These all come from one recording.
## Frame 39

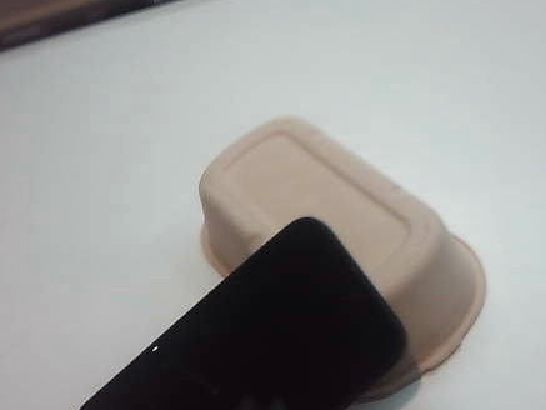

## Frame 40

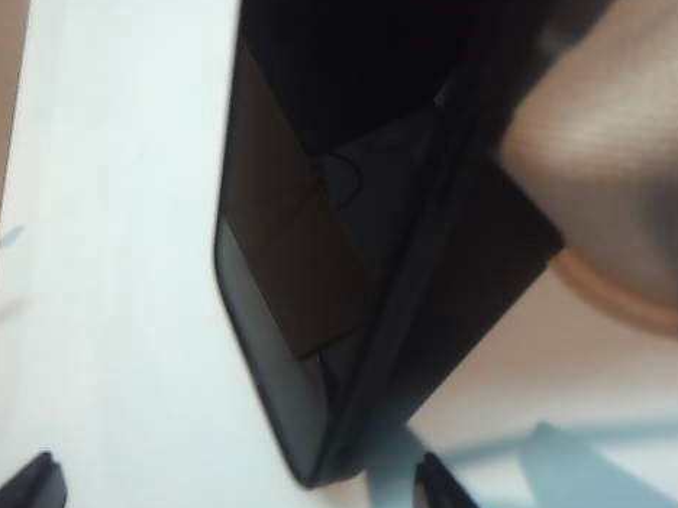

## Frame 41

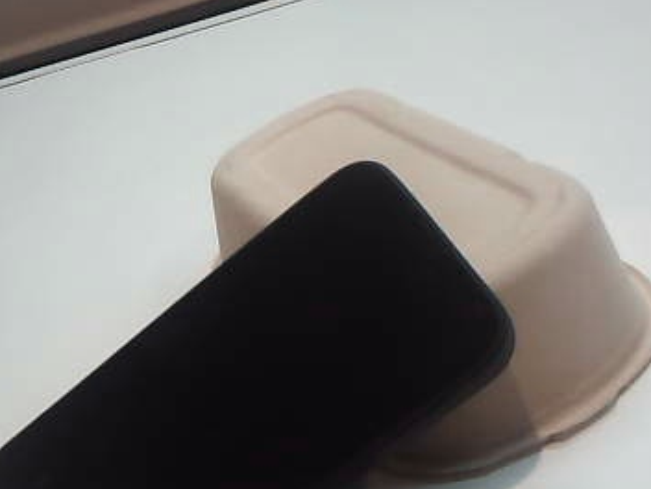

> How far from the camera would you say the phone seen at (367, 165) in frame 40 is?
~113 millimeters.
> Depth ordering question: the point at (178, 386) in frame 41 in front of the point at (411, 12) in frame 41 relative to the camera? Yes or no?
Yes.
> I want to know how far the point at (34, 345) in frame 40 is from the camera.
~321 millimeters.
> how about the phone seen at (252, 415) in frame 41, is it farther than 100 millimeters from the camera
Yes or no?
Yes.
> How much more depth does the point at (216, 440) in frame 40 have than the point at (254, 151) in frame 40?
~67 millimeters.
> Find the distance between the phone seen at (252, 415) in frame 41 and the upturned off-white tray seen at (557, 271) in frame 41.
~96 millimeters.
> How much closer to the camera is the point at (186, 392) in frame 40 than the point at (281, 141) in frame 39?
126 millimeters.
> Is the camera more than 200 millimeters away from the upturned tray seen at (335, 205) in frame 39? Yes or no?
Yes.
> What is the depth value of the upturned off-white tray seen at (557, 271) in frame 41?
~244 millimeters.
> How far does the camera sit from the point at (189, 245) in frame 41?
~399 millimeters.
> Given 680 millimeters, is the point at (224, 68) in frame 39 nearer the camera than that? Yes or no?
Yes.
